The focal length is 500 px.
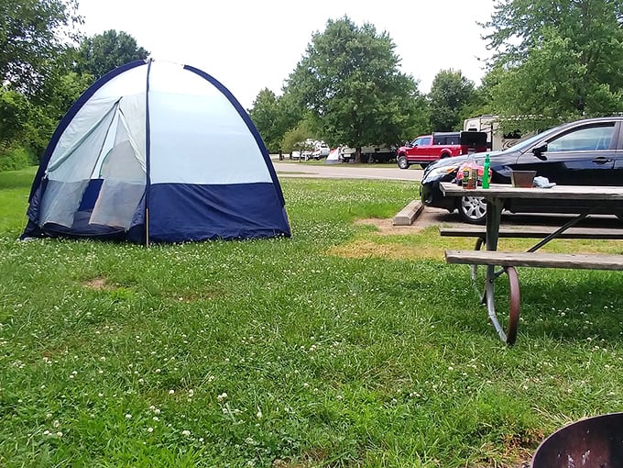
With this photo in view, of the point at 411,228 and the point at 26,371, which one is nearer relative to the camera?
the point at 26,371

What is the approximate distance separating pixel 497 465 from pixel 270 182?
5.23 meters

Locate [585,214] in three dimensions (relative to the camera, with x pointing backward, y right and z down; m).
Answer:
(-3.64, 2.00, -0.14)

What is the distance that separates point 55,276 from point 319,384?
10.2ft

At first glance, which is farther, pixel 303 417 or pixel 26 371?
pixel 26 371

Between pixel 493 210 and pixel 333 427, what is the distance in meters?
2.13

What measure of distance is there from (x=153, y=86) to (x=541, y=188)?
490 cm

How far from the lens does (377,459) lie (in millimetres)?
2004

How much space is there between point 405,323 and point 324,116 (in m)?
36.8

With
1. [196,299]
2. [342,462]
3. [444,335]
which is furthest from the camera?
[196,299]

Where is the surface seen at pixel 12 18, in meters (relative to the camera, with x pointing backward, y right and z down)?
(-14.75, -8.81, -6.32)

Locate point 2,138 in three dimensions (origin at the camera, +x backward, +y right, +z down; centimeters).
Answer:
(-1698, -1048, -325)

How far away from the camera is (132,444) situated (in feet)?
6.83

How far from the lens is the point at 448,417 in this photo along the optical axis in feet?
7.47

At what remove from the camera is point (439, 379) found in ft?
8.66

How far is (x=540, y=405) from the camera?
2.39m

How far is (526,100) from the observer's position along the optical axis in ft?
76.3

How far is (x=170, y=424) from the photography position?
2.25 meters

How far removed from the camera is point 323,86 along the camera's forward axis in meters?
38.2

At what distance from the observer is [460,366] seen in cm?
279

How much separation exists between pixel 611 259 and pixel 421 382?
1558 millimetres

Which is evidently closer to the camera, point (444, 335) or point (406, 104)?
point (444, 335)

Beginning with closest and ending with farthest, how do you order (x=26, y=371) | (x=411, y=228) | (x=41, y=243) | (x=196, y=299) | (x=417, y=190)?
(x=26, y=371)
(x=196, y=299)
(x=41, y=243)
(x=411, y=228)
(x=417, y=190)
